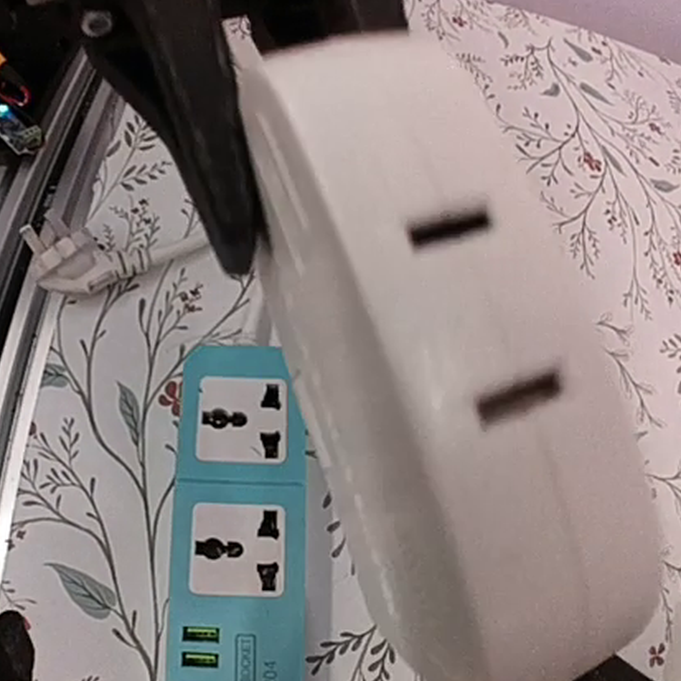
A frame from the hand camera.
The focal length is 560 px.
<question>Someone says the teal power strip is farther from the camera than the white plug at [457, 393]. Are they right?</question>
<answer>yes</answer>
<question>Tap the teal power strip on its right side, camera view. Does the teal power strip end up farther or closer, relative to the white plug?</question>
<answer>farther</answer>
<question>If a depth image from this camera shows near things brighter, would the teal power strip appear darker than the white plug?</question>
<answer>yes</answer>
<question>If you're looking at the teal power strip in the image and want to look at the white plug next, which way do you shift your gaze, left or right?</question>
<answer>right</answer>
<question>Cutting away the image from the top down, is the teal power strip gone before the white plug?</question>
<answer>no</answer>
<question>If you spun the picture half a turn, which of the white plug or the teal power strip would sit higher in the frame?</question>
<answer>the teal power strip</answer>
